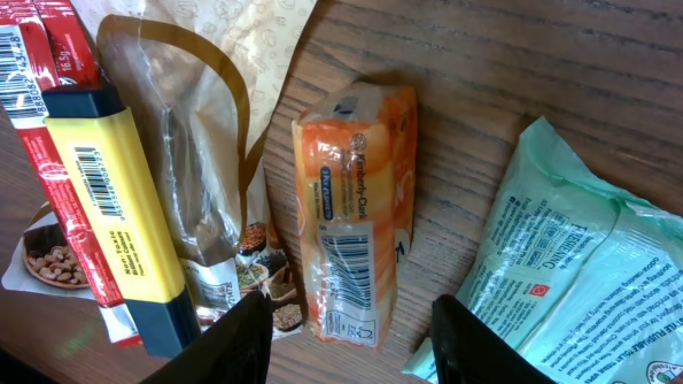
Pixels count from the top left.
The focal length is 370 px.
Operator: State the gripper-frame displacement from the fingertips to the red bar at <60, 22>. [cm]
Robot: Left 9.5 cm, then up 6.7 cm, then forward 5.5 cm
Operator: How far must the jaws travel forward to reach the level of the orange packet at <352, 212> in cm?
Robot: 1.2 cm
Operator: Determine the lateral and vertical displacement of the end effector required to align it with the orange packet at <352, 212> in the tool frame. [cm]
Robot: Left 0.0 cm, then up 2.2 cm
